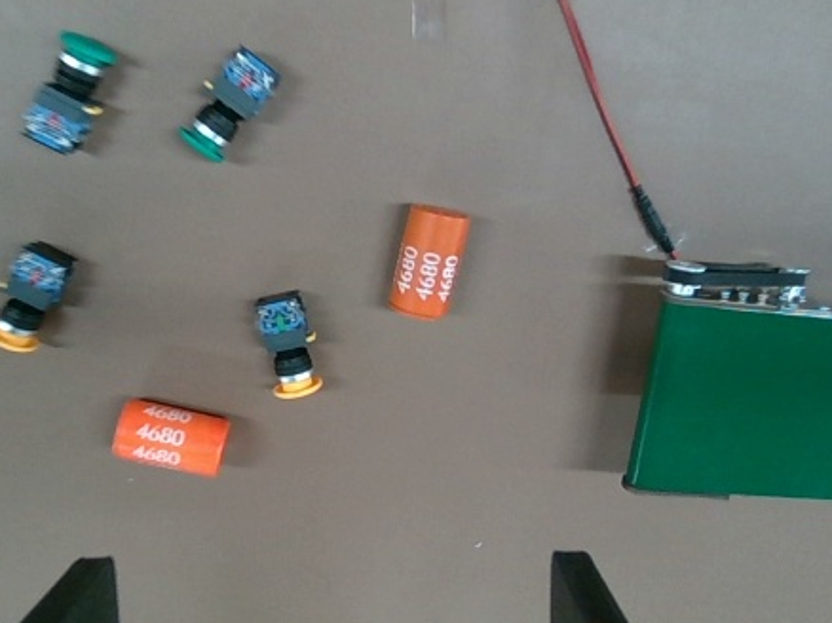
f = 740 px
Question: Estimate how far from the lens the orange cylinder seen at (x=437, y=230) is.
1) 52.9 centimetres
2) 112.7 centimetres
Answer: 1

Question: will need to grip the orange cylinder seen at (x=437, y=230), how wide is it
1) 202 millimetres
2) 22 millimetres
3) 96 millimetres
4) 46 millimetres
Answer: 4

